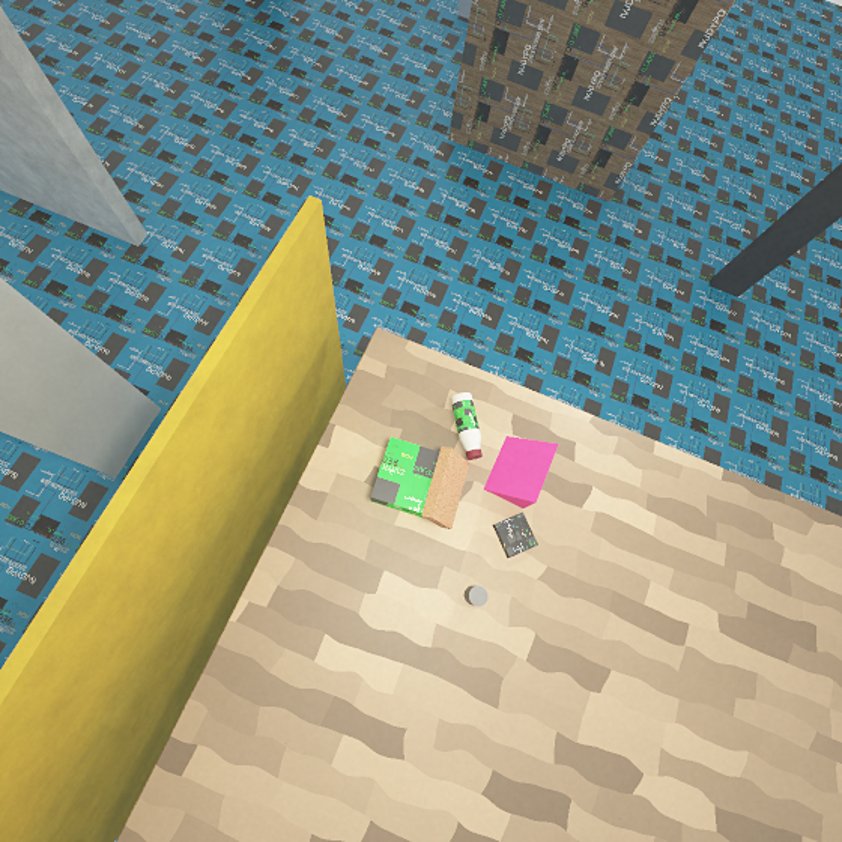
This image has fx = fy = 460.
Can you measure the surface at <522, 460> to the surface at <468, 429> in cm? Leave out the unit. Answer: 11.8
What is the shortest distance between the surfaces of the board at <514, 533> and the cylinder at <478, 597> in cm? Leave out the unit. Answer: 7.5
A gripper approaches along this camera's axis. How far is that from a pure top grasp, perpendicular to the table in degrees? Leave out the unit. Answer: 20
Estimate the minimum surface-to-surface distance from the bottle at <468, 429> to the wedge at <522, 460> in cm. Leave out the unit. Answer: 3.4
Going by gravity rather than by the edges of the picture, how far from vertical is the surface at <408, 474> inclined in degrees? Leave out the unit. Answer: 90
